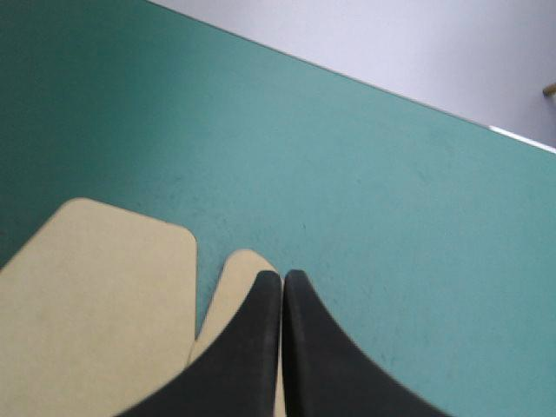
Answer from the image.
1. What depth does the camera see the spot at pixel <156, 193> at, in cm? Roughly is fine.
44
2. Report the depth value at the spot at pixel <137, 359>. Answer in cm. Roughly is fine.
38
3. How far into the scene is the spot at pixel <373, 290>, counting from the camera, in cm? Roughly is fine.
45
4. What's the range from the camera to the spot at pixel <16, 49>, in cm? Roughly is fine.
47
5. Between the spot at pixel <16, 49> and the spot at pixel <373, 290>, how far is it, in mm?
461
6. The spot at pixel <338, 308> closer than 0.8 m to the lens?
yes
